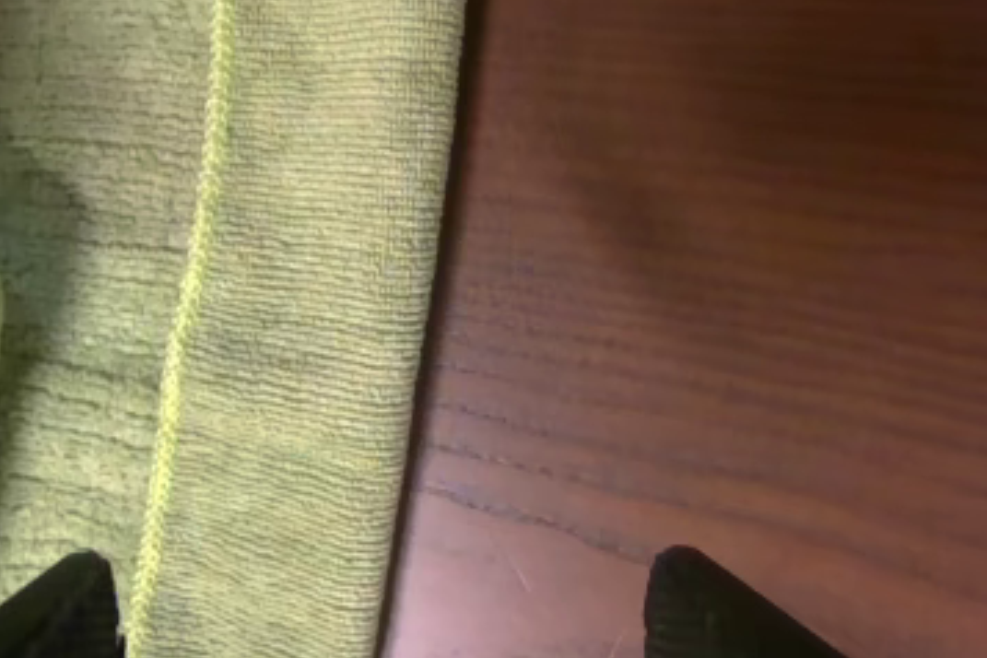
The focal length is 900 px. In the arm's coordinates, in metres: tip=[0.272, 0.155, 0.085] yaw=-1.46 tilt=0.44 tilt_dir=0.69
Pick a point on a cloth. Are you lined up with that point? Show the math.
Cloth: pixel (42, 29)
Spot straight below the gripper: (488, 429)
Gap right in the image ~ -0.103 m
Gap up in the image ~ 0.087 m
Image right, in the arm's axes = (cos(yaw), sin(yaw)) = (cos(-1.46), sin(-1.46)) = (0.111, -0.994)
Image up, in the arm's axes = (-sin(yaw), cos(yaw)) = (0.994, 0.111)
Move = gap right * image right + gap up * image up = -0.103 * (0.111, -0.994) + 0.087 * (0.994, 0.111) = (0.075, 0.112) m
Target = tip + move = (0.272, 0.155) + (0.075, 0.112) = (0.347, 0.267) m
Length of the move = sqrt(0.075**2 + 0.112**2) = 0.135 m
Lined up (within 0.02 m)? 0.135 >= 0.02, so no
